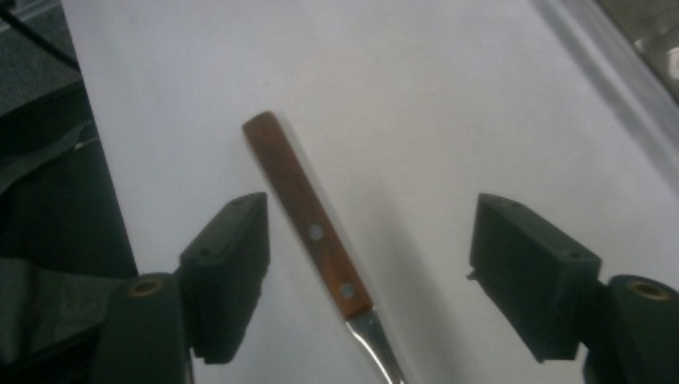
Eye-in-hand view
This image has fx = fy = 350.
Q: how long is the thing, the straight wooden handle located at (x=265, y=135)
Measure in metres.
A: 0.095 metres.
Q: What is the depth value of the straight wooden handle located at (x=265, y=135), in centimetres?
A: 15.6 centimetres.
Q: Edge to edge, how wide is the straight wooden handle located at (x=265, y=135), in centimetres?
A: 1.4 centimetres.
